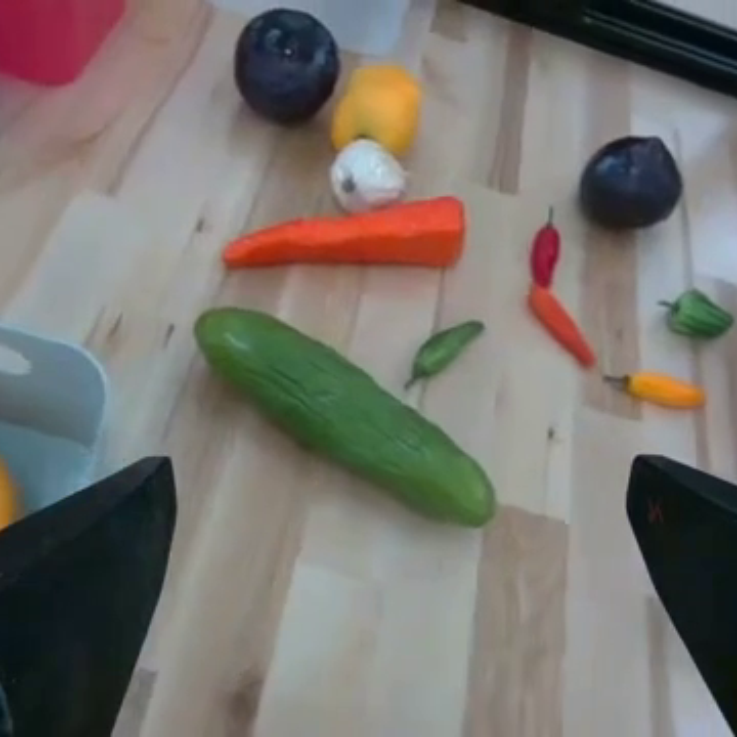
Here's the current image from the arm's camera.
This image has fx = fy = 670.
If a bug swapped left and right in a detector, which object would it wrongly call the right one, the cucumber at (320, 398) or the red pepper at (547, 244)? The cucumber
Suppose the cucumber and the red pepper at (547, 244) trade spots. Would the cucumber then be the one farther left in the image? No
